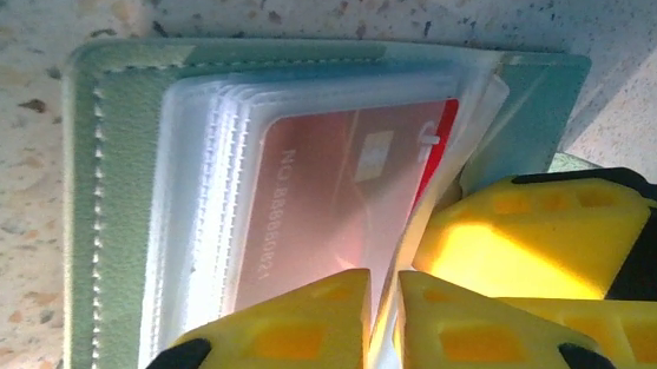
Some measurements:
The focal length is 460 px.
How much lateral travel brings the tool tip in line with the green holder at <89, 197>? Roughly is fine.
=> 4cm to the left.
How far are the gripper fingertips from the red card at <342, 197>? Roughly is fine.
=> Roughly 2cm.
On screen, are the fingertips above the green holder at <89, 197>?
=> No.
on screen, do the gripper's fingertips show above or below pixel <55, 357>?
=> Above.
